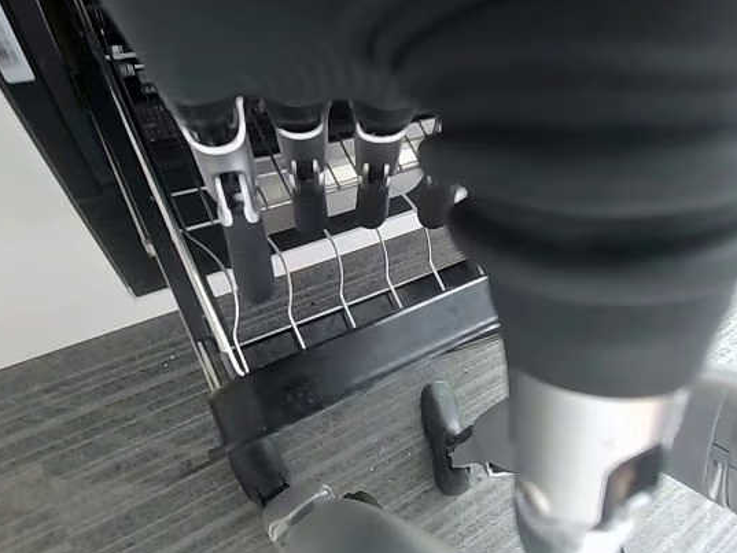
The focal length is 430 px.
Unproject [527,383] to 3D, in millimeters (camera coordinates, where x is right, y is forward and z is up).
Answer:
(33, 88, -22)

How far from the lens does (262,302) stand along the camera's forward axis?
0.543 ft

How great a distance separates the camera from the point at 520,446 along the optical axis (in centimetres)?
10.3

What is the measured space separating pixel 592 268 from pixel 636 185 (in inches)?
0.51

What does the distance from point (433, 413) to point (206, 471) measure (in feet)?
1.256

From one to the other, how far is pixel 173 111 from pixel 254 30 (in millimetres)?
41

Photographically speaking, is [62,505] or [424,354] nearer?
[424,354]

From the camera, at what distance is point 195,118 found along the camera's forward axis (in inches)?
4.18

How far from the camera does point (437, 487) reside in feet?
2.359

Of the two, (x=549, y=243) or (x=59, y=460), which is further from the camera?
(x=59, y=460)

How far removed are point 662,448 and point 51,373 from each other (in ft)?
2.505

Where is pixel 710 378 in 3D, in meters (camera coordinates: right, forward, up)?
(0.262, 0.319, -0.078)

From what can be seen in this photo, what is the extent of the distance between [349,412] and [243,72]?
27.68 inches

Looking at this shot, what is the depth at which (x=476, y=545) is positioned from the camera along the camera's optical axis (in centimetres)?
70.1

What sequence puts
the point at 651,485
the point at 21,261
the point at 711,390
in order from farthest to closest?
the point at 21,261 > the point at 711,390 > the point at 651,485

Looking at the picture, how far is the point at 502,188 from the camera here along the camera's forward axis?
6.2 centimetres

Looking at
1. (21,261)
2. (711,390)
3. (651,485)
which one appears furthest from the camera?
(21,261)

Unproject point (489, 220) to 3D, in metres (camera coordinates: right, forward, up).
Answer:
(0.019, 0.069, 0.009)

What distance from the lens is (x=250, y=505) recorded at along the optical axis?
634 millimetres

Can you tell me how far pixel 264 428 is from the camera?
0.189 m

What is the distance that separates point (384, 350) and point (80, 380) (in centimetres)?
61.8

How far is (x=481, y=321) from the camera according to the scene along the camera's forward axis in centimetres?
23.1
